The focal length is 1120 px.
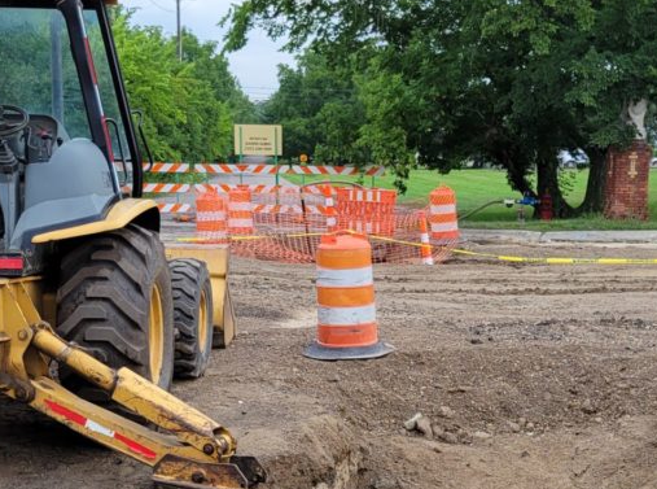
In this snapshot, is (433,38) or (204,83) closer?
(433,38)

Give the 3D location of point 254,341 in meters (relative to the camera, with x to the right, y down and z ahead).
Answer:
(-0.68, 0.91, 10.47)

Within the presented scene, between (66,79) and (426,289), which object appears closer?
(66,79)

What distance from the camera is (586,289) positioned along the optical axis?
1451cm

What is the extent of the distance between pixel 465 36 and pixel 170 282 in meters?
17.1

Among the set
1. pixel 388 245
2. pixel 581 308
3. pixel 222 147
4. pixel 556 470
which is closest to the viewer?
pixel 556 470

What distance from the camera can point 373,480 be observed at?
8123mm

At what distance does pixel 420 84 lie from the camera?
25278 millimetres

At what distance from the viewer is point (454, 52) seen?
24.5 meters

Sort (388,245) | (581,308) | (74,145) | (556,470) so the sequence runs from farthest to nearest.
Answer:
(388,245)
(581,308)
(556,470)
(74,145)

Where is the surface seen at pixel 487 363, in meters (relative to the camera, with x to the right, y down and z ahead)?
(1.38, 1.03, 9.64)

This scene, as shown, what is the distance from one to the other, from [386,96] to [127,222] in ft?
68.6

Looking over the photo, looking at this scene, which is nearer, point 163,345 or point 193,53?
point 163,345

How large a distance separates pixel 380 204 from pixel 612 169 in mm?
7832

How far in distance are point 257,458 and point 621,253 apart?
1347cm

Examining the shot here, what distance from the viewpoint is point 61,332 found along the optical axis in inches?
250

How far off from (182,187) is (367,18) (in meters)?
5.88

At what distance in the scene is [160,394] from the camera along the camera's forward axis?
598 cm

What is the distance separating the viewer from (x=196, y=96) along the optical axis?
56.0m

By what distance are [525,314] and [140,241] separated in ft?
21.3

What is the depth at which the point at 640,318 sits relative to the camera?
11.7 meters

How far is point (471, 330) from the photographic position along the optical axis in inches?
430

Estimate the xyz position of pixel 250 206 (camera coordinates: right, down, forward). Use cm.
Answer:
(-134, -64, 1990)
